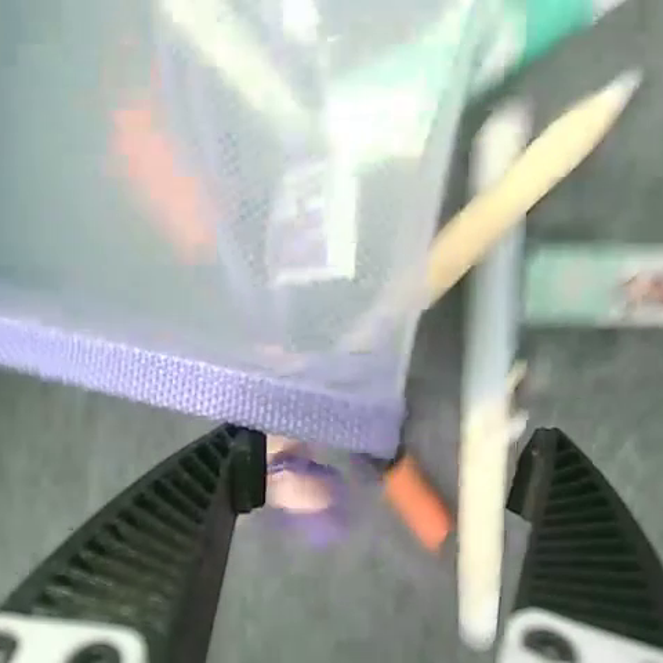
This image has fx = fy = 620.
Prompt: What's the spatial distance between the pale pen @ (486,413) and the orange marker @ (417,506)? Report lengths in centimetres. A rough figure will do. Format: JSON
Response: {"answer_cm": 3}

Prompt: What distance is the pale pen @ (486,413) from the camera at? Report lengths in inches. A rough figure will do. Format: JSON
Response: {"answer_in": 6}

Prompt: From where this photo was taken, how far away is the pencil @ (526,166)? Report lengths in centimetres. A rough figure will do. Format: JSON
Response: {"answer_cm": 14}

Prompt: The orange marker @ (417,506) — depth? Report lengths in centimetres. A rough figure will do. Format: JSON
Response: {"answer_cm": 17}

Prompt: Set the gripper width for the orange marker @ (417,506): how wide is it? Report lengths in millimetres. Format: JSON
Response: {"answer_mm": 13}

